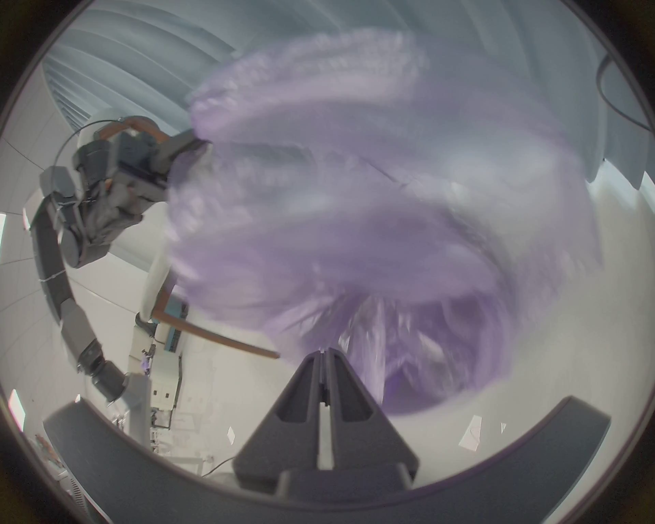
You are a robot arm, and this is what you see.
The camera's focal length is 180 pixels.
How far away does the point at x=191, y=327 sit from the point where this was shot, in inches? Looks like 15.0 in.
